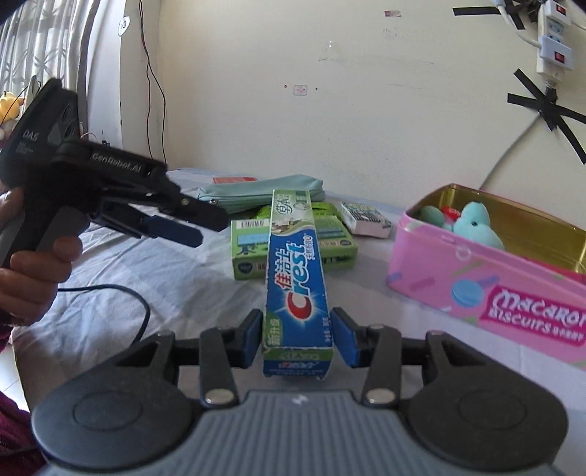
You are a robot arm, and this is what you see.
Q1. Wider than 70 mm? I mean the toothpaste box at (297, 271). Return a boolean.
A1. false

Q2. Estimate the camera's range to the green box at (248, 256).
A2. It's 24.8 cm away.

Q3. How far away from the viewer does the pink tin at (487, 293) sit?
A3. Its depth is about 18.2 cm.

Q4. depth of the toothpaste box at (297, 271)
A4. Roughly 15.9 cm.

